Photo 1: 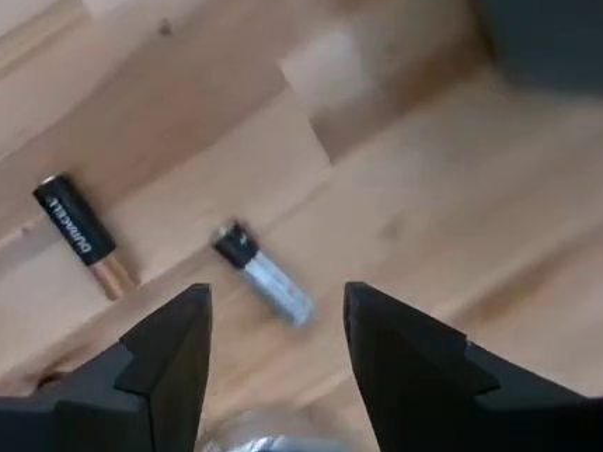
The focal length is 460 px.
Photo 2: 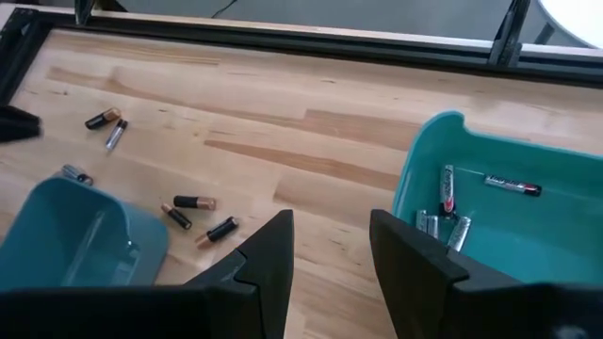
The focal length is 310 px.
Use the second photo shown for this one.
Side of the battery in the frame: right.
